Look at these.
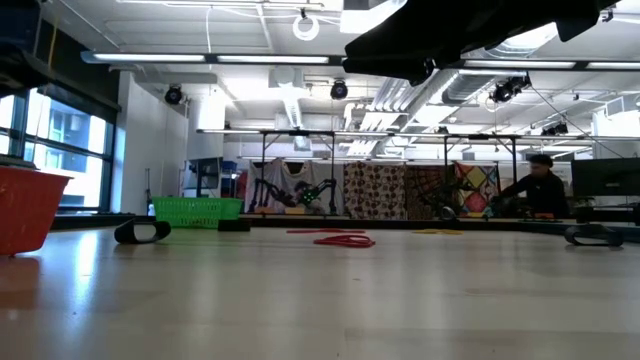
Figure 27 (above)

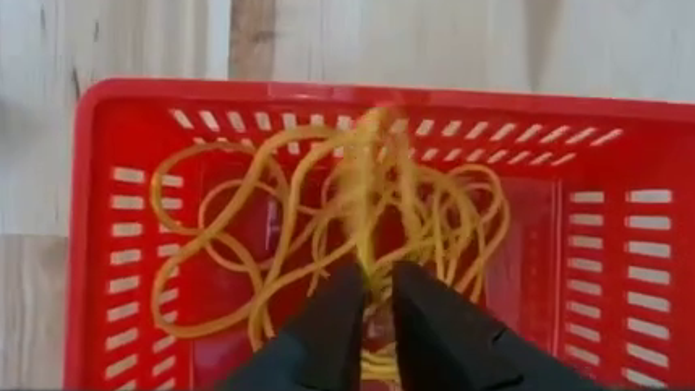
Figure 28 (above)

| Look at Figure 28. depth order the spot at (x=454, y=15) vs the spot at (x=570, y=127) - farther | spot at (x=454, y=15) |
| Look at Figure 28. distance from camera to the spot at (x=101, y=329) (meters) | 0.12 |
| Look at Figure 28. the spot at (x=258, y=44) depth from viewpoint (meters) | 0.18 |
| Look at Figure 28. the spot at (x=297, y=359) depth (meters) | 0.06 |
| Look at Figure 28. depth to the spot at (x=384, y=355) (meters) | 0.16 |
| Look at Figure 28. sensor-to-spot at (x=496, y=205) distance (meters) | 0.17 |
